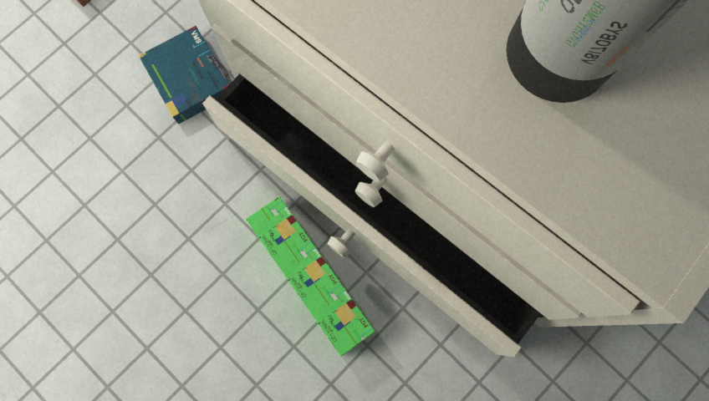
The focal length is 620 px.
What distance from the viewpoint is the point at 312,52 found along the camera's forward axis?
0.465m

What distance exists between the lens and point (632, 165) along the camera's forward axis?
429 millimetres

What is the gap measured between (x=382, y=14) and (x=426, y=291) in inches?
12.71

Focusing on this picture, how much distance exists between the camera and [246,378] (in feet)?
2.313

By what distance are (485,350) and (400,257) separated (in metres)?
0.172

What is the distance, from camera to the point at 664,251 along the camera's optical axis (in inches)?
16.42

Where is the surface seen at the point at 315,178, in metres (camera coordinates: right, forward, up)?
(-0.042, 0.668, 0.024)

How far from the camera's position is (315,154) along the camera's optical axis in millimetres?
740

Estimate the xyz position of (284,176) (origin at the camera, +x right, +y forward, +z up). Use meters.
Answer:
(-0.078, 0.697, 0.027)

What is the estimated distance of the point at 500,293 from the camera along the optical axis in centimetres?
70.8

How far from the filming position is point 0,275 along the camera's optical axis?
0.728 m

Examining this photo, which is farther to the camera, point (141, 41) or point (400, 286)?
point (141, 41)

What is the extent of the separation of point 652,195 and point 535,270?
11.0 centimetres

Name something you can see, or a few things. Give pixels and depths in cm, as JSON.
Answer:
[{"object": "box", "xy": [310, 276], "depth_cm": 69.1}]

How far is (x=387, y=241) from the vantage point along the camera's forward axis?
639mm

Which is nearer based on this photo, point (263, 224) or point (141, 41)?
point (263, 224)

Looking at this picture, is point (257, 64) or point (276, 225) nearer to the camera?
point (257, 64)

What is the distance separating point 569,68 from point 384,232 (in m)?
0.310
